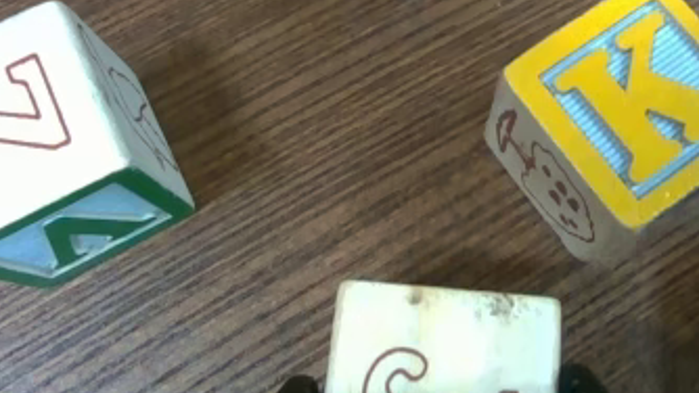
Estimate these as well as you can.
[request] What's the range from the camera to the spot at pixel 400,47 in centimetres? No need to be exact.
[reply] About 13 cm
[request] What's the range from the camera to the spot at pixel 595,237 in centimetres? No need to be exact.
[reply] About 10 cm
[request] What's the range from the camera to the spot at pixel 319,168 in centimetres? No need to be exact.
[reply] About 13 cm
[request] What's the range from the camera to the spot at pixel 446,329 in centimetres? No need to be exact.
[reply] About 9 cm
